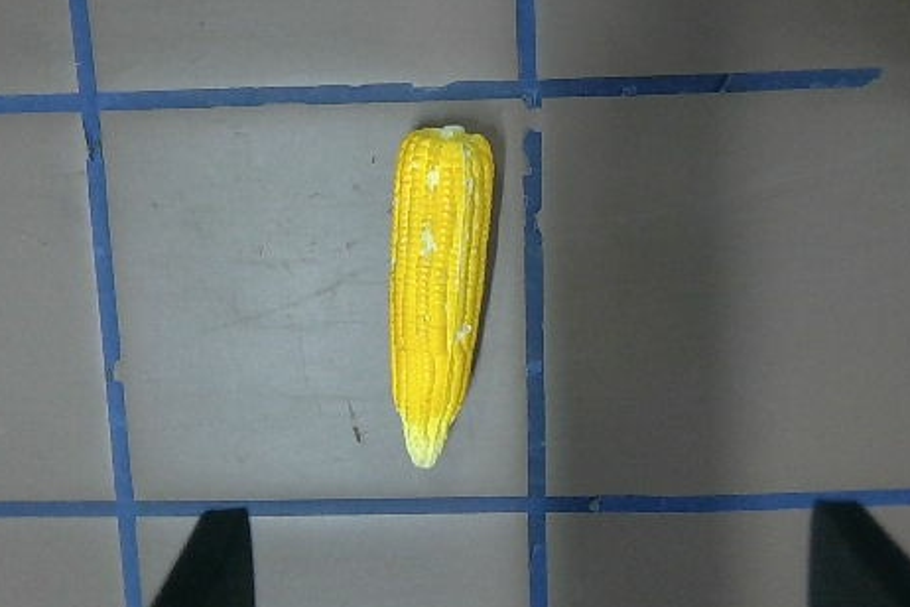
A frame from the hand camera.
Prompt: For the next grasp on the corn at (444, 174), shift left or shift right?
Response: left

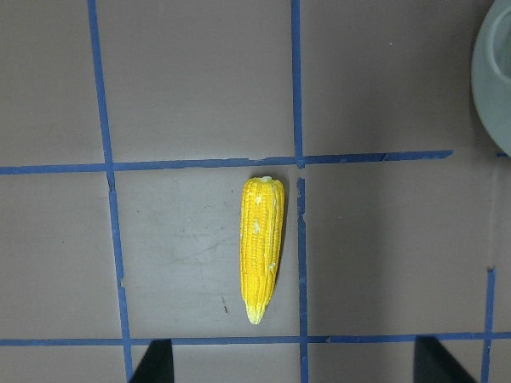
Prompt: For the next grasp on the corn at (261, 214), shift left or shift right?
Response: left

